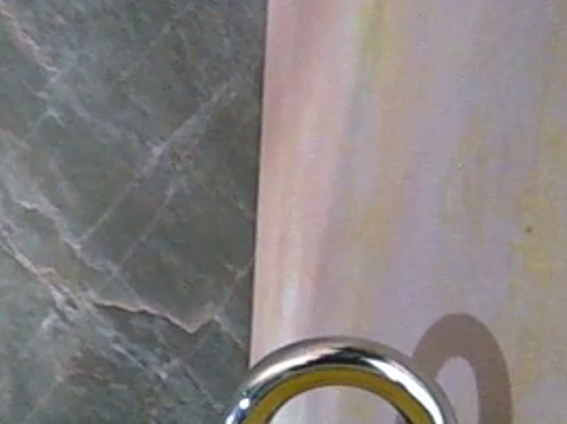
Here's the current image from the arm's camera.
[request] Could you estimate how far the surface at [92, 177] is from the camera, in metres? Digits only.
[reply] 0.116
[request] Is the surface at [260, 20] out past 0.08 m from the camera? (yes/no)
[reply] yes
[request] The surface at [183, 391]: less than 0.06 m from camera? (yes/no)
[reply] no
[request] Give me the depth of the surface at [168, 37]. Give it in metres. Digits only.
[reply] 0.123
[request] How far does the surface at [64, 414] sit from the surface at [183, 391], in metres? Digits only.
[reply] 0.018
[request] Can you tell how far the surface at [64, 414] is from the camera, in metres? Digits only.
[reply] 0.111
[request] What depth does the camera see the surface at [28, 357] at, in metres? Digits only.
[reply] 0.109
